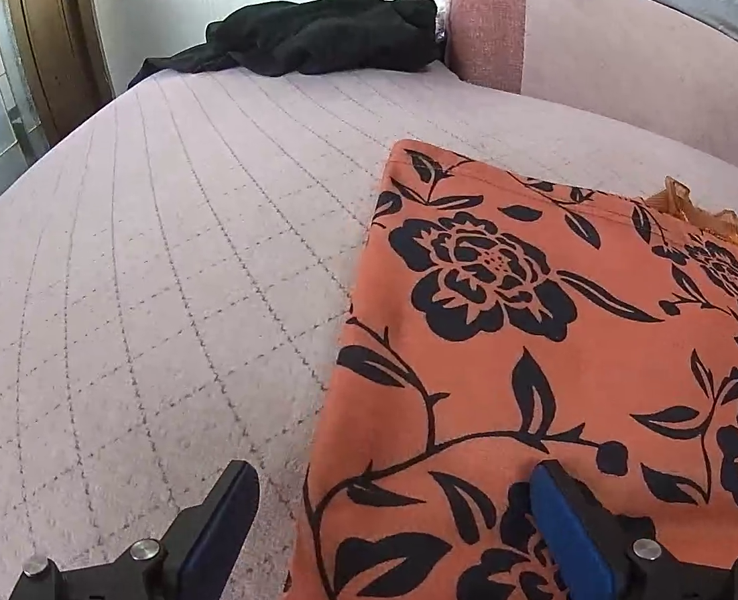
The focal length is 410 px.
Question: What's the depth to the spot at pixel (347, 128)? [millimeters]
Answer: 331 millimeters from the camera.

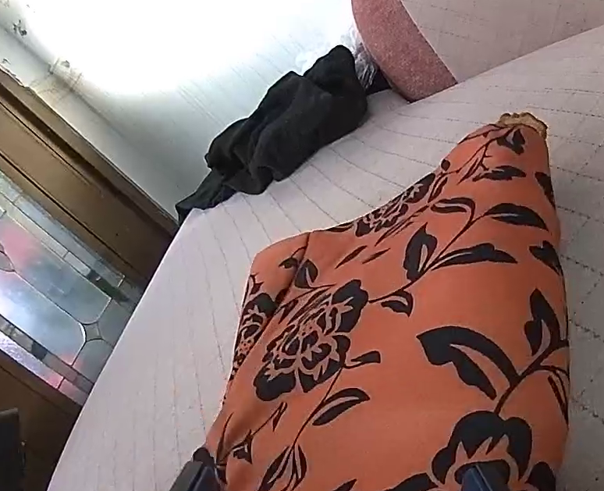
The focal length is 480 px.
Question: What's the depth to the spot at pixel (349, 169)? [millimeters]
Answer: 640 millimeters from the camera.

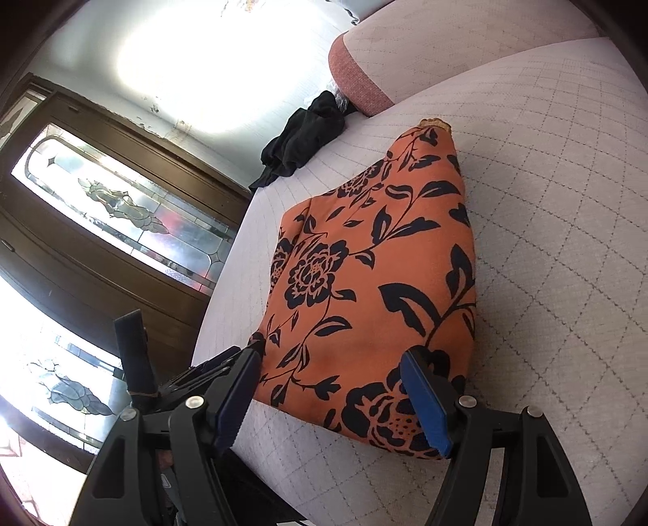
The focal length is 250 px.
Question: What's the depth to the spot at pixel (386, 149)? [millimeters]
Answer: 402 millimeters from the camera.

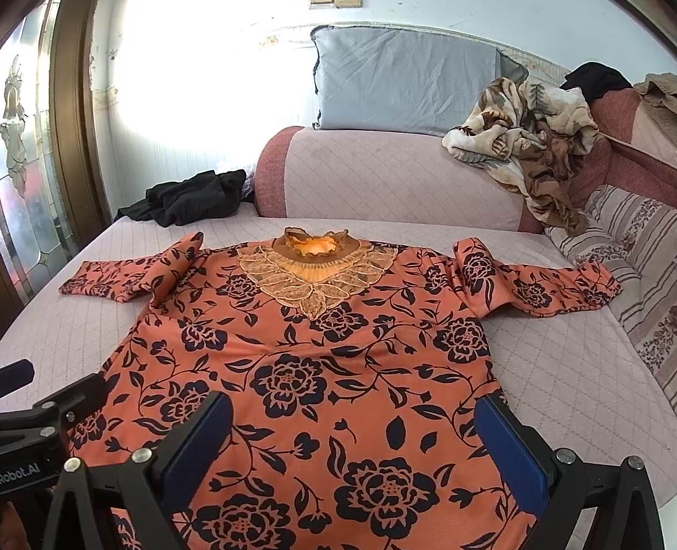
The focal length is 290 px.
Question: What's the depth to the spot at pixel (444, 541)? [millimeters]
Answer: 137 millimeters from the camera.

